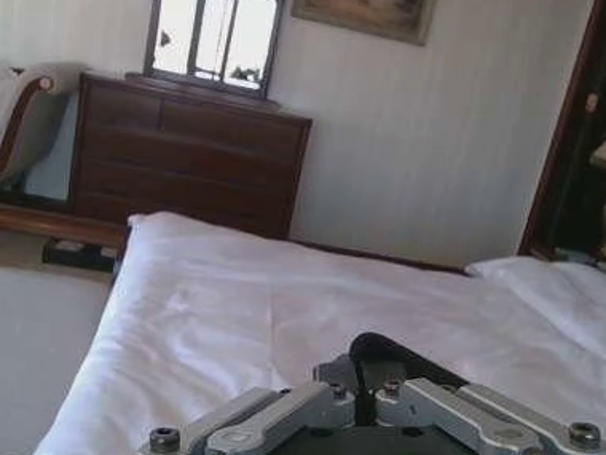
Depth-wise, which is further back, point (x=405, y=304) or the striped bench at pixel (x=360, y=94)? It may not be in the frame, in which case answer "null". null
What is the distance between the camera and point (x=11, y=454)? Point (x=11, y=454) sits about 1.01 metres away.
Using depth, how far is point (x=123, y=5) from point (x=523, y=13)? They're about 2.29 metres apart.
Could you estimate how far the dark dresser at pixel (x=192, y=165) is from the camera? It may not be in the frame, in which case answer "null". 3.22 metres.
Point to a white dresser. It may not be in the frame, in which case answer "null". null
